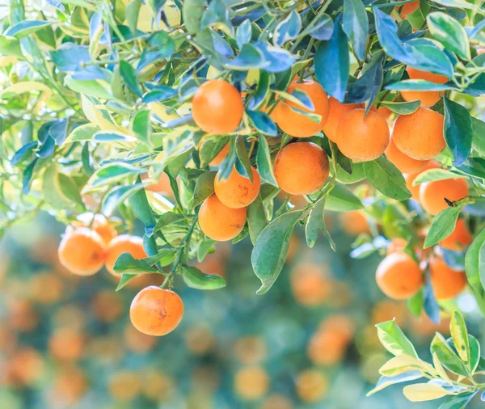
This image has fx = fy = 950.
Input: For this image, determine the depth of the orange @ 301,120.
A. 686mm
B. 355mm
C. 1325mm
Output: A. 686mm
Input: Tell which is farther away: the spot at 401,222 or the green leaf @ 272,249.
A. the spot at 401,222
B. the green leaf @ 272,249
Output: A. the spot at 401,222
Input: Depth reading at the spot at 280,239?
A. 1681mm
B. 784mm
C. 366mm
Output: B. 784mm
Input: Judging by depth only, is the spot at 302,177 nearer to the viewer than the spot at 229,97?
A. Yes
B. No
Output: B. No
